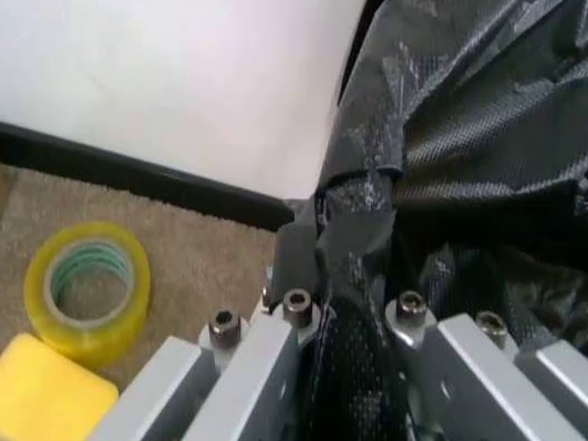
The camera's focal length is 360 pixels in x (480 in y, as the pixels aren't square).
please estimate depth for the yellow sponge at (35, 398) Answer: Depth: 34.3 centimeters.
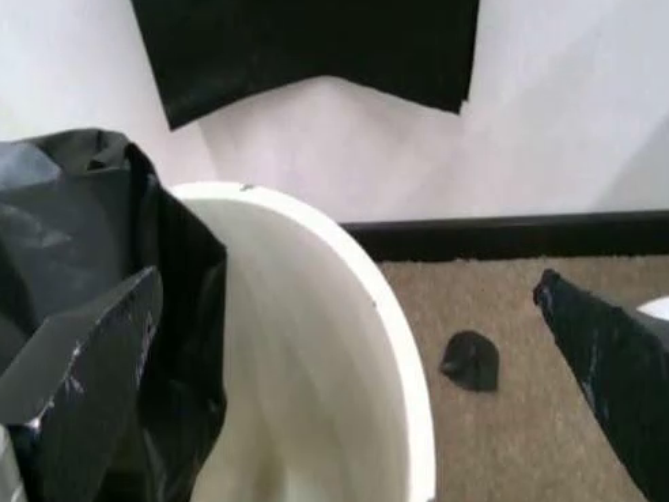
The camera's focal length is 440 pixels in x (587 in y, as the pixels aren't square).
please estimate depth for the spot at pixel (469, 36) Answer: Depth: 37.5 centimeters.
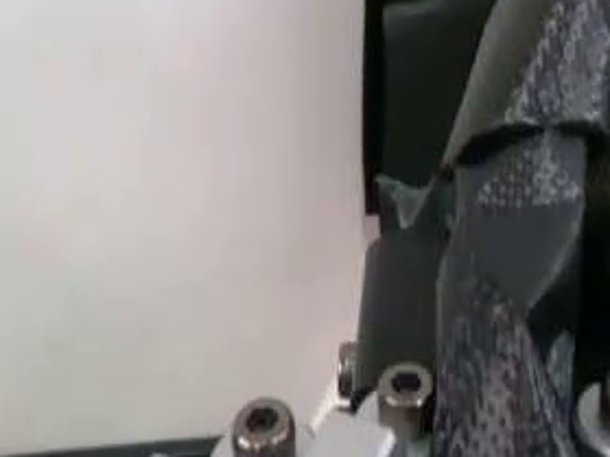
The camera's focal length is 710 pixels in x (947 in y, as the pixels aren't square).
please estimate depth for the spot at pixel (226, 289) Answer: Depth: 47.5 centimeters.
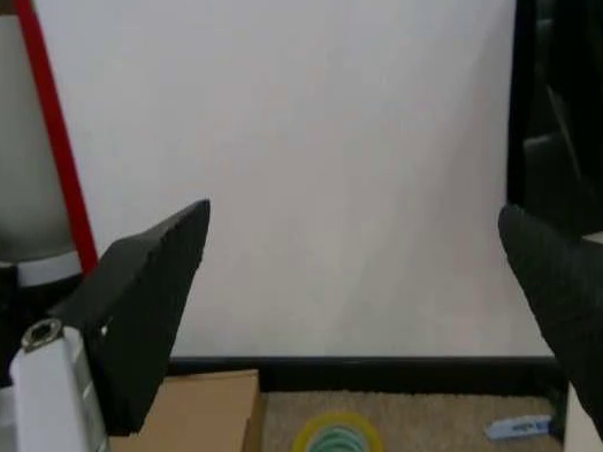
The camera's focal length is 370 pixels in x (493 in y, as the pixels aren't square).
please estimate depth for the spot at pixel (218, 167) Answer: Depth: 54.2 centimeters.
